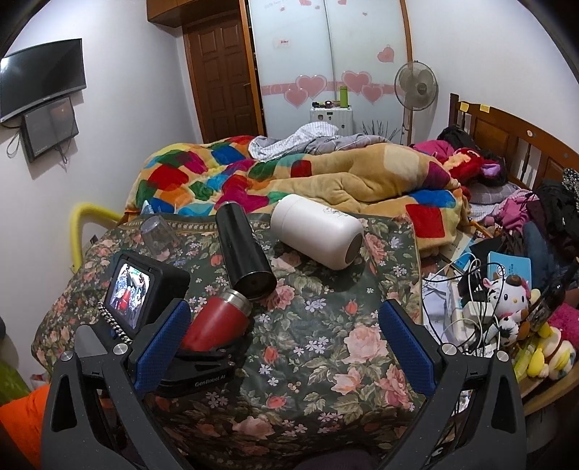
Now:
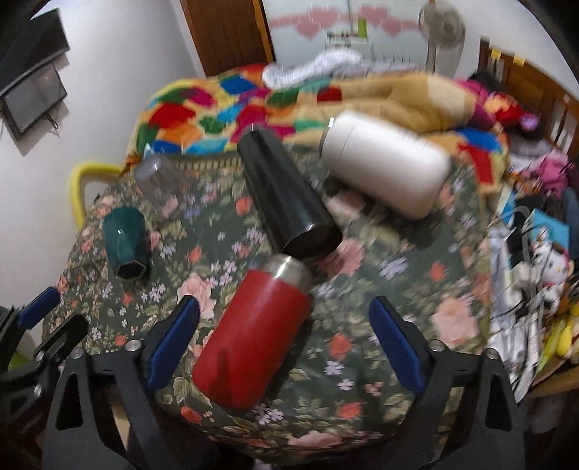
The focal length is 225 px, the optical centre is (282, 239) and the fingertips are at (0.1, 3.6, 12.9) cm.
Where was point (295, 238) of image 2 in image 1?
[240, 279]
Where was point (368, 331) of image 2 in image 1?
[292, 346]
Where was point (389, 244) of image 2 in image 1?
[315, 289]
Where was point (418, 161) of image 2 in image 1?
[332, 229]
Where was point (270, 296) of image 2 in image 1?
[221, 312]
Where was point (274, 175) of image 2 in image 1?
[235, 239]
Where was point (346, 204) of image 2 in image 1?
[287, 262]
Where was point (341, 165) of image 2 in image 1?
[282, 233]
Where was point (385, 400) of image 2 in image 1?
[305, 397]
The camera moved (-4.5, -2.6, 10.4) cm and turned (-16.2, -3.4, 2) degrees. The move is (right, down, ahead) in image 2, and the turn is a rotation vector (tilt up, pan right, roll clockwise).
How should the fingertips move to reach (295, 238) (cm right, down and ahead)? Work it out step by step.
Match in image 1: (240, 279)
Lens distortion: small
Without the rotation = (240, 279) rotated by (16.2, 3.4, -2) degrees = (254, 216)
Shift in x = 254 - 295 = -41 px
Pixels from centre = 254 - 282 = -28 px
Depth = (focal length · move right - pixels from centre · move ahead) / shift = (225 · (-4.5) - (-28) · 10.4) / (-41) = (-1012.5 - (-291.2)) / (-41) = -721.3 / (-41) = 17.6 cm
Right of the camera = (x - centre x) · depth / focal length = (295 - 282) · 17.6 / 225 = 1.0 cm
Down from the camera = (y - centre y) · depth / focal length = (238 - 239) · 17.6 / 225 = -0.1 cm
From the fingertips = (right, down, depth) - fingertips = (1.0, -0.1, 17.6) - (0.1, 3.6, 12.9) = (0.9, -3.7, 4.7) cm
Between the fingers? no
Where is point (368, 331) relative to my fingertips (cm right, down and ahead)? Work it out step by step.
Match in image 1: (292, 346)
Lens distortion: too large to triangulate
Depth by eye ≈ 17.6 cm
Right of the camera ≈ 7.6 cm
Down from the camera ≈ 8.2 cm
From the fingertips = (right, down, depth) - fingertips = (7.6, 8.2, 17.6) - (0.1, 3.6, 12.9) = (7.5, 4.6, 4.7) cm
Between the fingers? no
